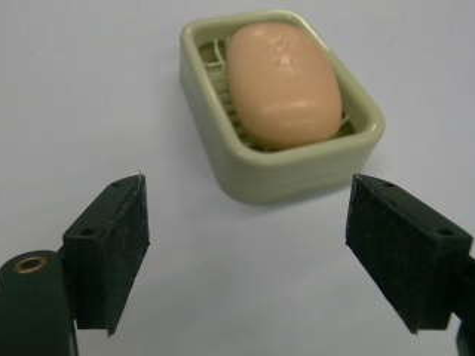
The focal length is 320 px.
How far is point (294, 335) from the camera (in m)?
0.133
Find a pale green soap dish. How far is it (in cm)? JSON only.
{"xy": [263, 177], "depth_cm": 14.9}
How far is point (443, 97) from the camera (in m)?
0.220
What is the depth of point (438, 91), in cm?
22.3
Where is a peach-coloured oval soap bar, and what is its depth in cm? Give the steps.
Position in the image: (279, 74)
Edges: (230, 94), (333, 73)
Size in the image = sqrt((333 - 230)^2 + (94 - 73)^2) = 105 px
Real size ≈ 5.4 cm
Depth = focal length * real size / size in the image = 320 * 5.4 / 105 = 16.5 cm
